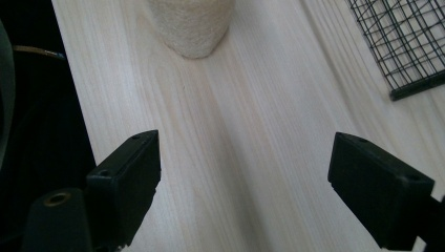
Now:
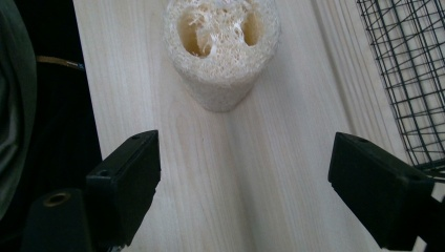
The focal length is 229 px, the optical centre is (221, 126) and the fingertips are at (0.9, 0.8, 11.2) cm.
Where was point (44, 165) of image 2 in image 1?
[27, 150]
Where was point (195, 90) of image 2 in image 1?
[169, 28]
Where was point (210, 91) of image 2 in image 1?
[183, 21]
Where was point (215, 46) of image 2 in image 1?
out of view
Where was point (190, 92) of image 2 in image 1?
[166, 41]
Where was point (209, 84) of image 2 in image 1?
[179, 4]
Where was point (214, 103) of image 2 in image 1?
[190, 45]
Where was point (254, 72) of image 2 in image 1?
out of view
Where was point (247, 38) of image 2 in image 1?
out of view
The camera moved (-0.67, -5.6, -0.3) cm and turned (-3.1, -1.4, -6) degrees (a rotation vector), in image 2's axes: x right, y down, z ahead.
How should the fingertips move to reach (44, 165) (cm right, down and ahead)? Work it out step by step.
Same point in image 1: (27, 150)
Lens distortion: small
Corrected for the turn = (27, 150) rotated by (3.1, 1.4, 6) degrees = (36, 118)
Disparity in y = 118 - 165 = -47 px
Pixels from centre = 118 - 126 = -8 px
Depth = (focal length * move down - pixels from centre * move ahead) / disparity = (229 * (-5.6) - (-8) * (-0.3)) / (-47) = (-1282.4 - 2.4) / (-47) = -1284.8 / (-47) = 27.3 cm
Right of the camera: about -21.4 cm
Down from the camera: about 4.7 cm
From the fingertips = (right, down, depth) - fingertips = (-21.4, 4.7, 27.3) - (0.9, 0.8, 11.2) = (-22.3, 3.9, 16.1) cm
Is that point where the fingertips would close? no
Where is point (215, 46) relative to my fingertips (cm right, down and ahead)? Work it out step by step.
Same point in image 1: out of view, so can't triangulate
Depth: about 11.5 cm
Right of the camera = (x - centre x) * depth / focal length = (215 - 221) * 11.5 / 229 = -0.3 cm
Down from the camera = (y - centre y) * depth / focal length = (46 - 126) * 11.5 / 229 = -4.0 cm
From the fingertips = (right, down, depth) - fingertips = (-0.3, -4.0, 11.5) - (0.9, 0.8, 11.2) = (-1.2, -4.8, 0.3) cm
Is that point where the fingertips would close? no
